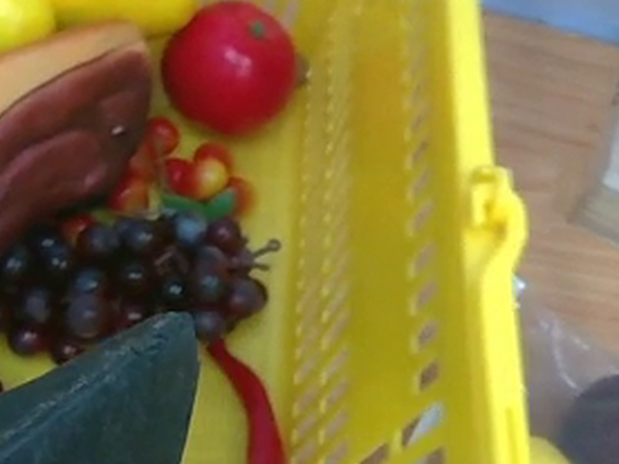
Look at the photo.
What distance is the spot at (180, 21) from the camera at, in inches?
20.5 in.
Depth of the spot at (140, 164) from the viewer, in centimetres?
Its depth is about 52.5 cm.
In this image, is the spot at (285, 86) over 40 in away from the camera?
No
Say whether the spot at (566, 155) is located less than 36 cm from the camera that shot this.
No
